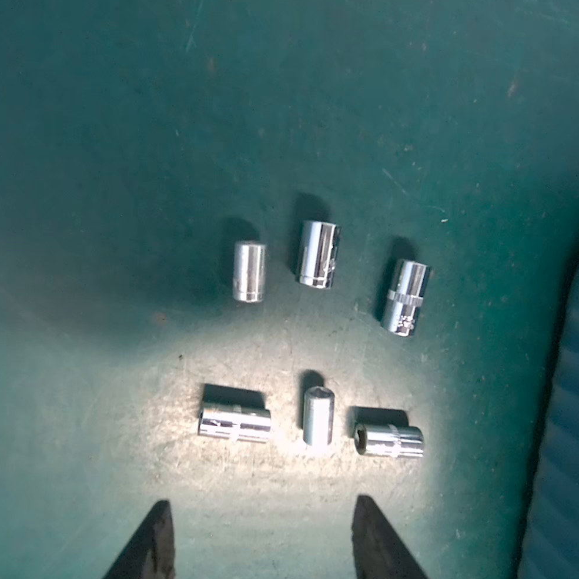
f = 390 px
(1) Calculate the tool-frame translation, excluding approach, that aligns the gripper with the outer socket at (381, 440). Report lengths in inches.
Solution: Shift 1.8 in to the right and 1.5 in down.
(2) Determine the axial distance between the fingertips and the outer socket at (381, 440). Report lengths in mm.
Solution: 45 mm forward.
